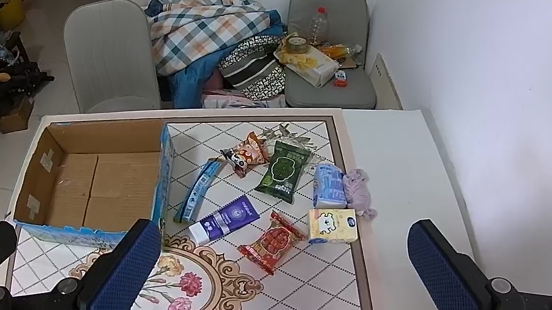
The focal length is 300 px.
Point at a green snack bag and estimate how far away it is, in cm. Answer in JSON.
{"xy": [287, 160], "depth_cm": 65.1}
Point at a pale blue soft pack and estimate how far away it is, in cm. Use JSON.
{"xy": [327, 180], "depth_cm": 61.6}
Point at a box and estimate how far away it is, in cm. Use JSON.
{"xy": [92, 178], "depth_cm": 58.7}
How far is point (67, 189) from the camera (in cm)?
56.0
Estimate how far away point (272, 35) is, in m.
1.25
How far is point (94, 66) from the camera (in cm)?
98.6
